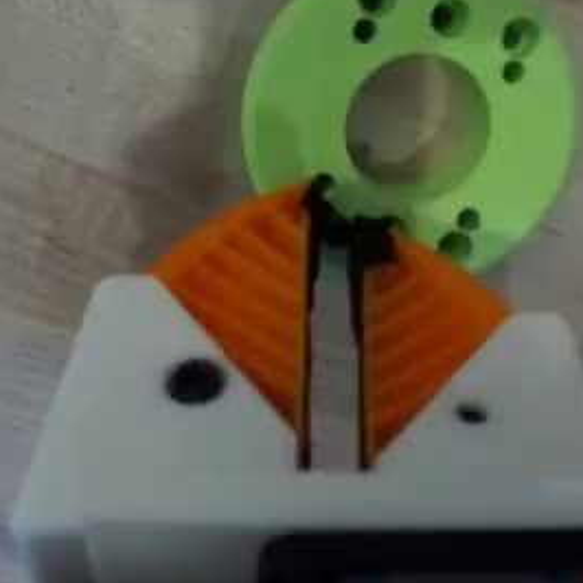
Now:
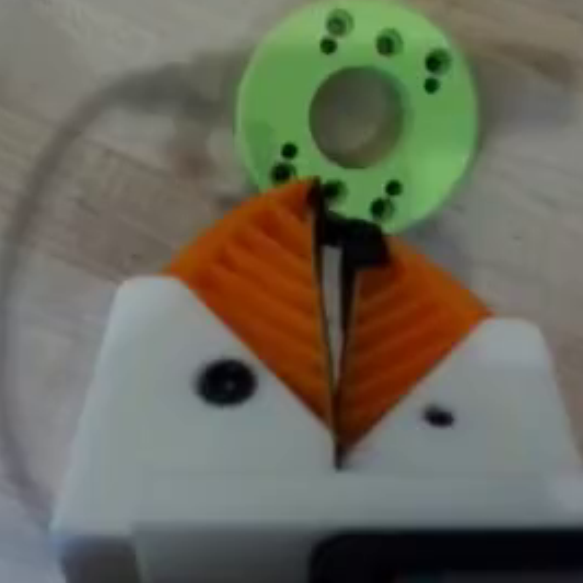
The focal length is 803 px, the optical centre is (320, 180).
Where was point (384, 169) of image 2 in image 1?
[459, 190]
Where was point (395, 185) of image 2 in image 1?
[473, 211]
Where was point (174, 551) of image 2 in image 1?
on the gripper
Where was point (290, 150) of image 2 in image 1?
[334, 168]
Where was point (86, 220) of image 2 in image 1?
[58, 260]
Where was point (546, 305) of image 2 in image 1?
out of view
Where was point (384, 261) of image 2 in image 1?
on the gripper
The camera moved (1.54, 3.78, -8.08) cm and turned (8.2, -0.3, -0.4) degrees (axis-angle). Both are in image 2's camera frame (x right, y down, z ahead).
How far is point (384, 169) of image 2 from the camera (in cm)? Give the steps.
Same point in image 1: (459, 190)
Lens distortion: small
Without the rotation = (459, 190) rotated by (-8.2, 0.3, 0.4) degrees = (465, 307)
Disparity in y = 307 − 169 = 138 px
Pixels from centre = 307 − 180 = 127 px
Depth = (focal length × move down − pixels from centre × move ahead) / disparity = (803 × 3.78 − 127 × (-8.08)) / 138 = (3035.34 − (-1026.16)) / 138 = 4061.5 / 138 = 29.4 cm
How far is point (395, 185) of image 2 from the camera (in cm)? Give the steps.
Same point in image 1: (473, 211)
Lens distortion: small
Without the rotation = (473, 211) rotated by (-8.2, 0.3, 0.4) degrees = (479, 329)
Disparity in y = 329 − 185 = 144 px
Pixels from centre = 329 − 180 = 149 px
Depth = (focal length × move down − pixels from centre × move ahead) / disparity = (803 × 3.78 − 149 × (-8.08)) / 144 = (3035.34 − (-1203.92)) / 144 = 4239.26 / 144 = 29.4 cm
